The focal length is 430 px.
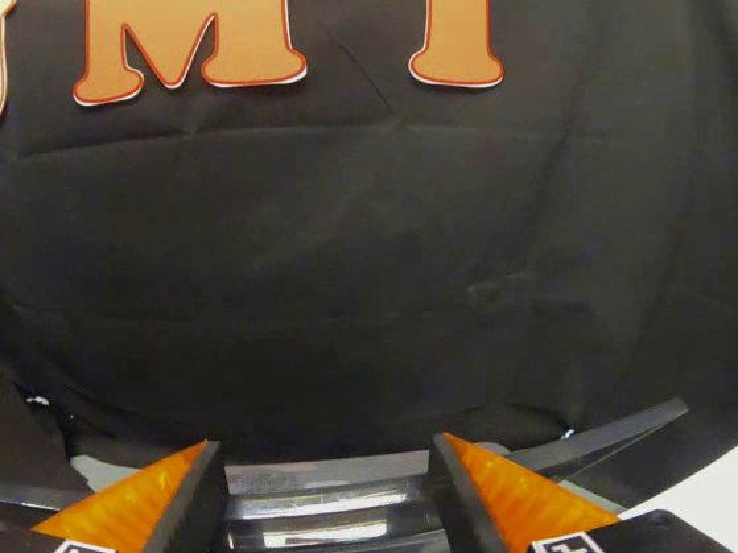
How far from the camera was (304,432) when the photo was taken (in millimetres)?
973

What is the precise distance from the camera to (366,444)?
1032 millimetres

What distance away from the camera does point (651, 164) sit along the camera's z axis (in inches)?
29.45

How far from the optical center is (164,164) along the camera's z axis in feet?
2.001

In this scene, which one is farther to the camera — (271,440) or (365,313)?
(271,440)

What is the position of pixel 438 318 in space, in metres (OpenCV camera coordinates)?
(0.145, 0.099, 0.864)

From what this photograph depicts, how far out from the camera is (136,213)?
64.1 cm

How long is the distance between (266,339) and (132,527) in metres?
0.755

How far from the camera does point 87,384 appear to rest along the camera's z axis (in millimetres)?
829

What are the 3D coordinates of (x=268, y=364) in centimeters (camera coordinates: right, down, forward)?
(-20.6, 21.2, 85.1)

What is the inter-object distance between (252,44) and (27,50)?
412 millimetres

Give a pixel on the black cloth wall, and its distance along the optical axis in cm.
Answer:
[396, 252], 77.1 cm

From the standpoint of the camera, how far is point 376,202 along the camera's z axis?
28.22 inches

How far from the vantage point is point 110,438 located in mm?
998

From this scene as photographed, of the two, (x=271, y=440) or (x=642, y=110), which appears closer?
(x=642, y=110)

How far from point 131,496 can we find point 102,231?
2.296 ft

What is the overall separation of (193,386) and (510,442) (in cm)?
90.9

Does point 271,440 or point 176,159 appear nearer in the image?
point 176,159
